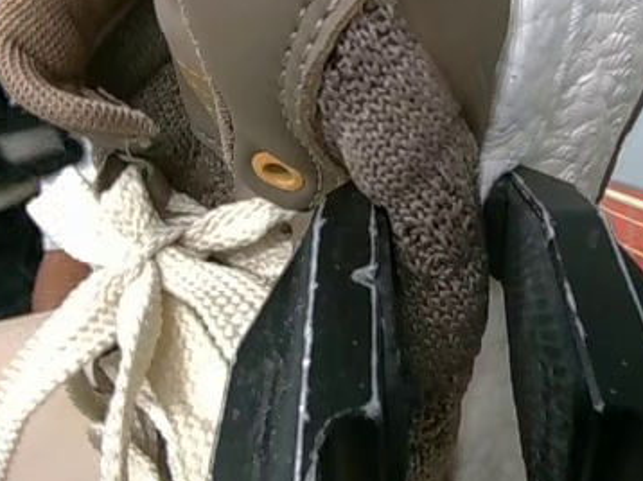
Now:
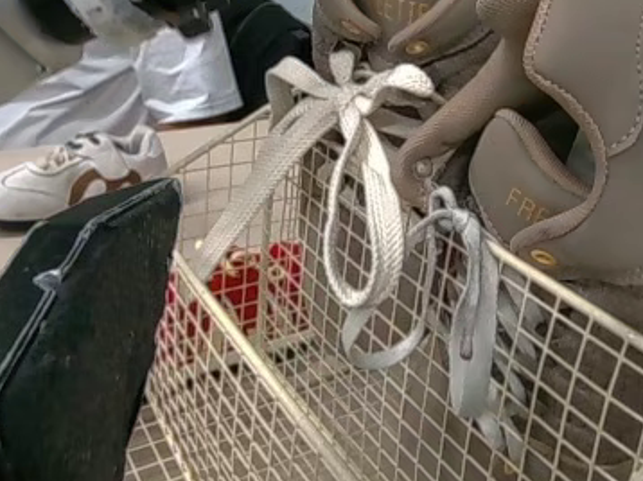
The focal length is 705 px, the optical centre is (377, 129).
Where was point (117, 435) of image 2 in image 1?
on the gripper
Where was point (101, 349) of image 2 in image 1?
on the gripper
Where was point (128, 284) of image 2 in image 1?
on the gripper
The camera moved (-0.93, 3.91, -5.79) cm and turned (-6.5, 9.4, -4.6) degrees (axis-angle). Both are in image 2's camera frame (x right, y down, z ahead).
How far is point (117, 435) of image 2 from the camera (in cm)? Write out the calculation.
In image 1: it moves with the camera, so can't triangulate
Estimated depth: about 7.7 cm
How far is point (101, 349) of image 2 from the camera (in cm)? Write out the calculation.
In image 1: it moves with the camera, so can't triangulate
Estimated depth: about 7.3 cm
